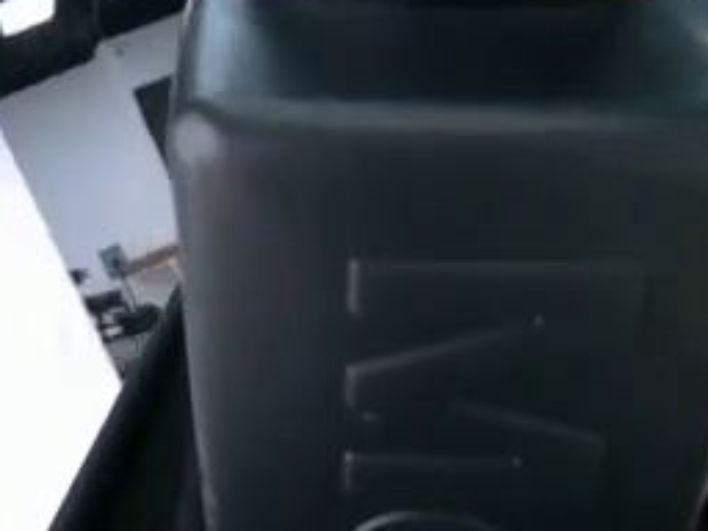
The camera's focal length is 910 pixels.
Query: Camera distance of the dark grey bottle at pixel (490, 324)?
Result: 5.5 cm.
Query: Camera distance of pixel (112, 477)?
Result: 8.3 cm.
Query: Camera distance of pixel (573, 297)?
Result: 5.4 cm.
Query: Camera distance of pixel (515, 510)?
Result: 6.3 cm.
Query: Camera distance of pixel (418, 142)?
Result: 5.0 cm.
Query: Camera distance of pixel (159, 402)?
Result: 9.2 cm.
